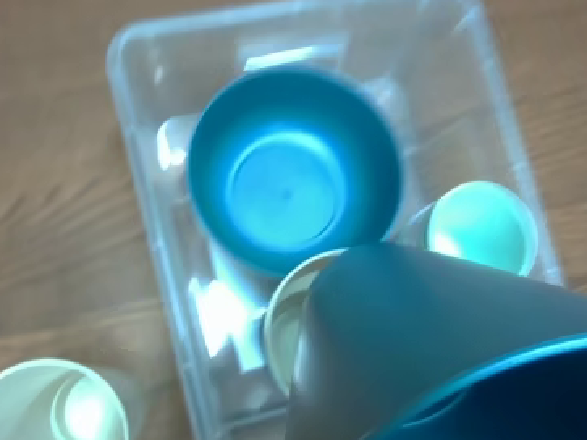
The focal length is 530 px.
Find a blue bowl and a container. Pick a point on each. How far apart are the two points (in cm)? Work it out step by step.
Blue bowl: at (295, 159), depth: about 46.5 cm
Container: at (403, 41), depth: about 43.7 cm
Difference in the image plane: about 12.9 cm
Depth difference = 46.5 - 43.7 = 2.8 cm
Total distance = sqrt(difference in the image plane^2 + depth difference^2) = sqrt(12.9^2 + 2.8^2) = 13.2 cm
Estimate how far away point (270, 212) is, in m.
0.46
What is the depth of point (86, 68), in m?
0.49
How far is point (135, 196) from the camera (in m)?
0.48
